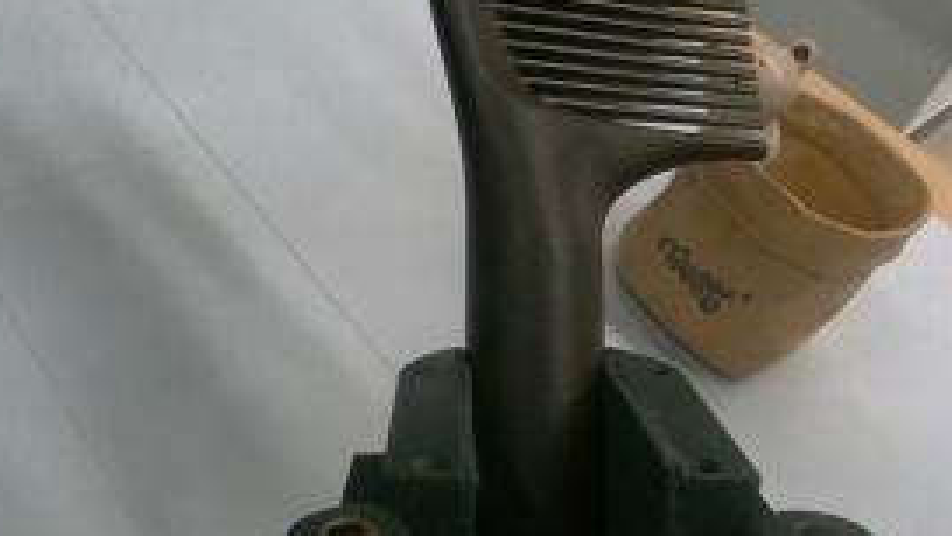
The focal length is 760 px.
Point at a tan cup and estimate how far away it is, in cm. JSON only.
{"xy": [761, 239], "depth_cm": 24.2}
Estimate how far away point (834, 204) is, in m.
0.276
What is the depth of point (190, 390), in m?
0.236
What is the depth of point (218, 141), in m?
0.304
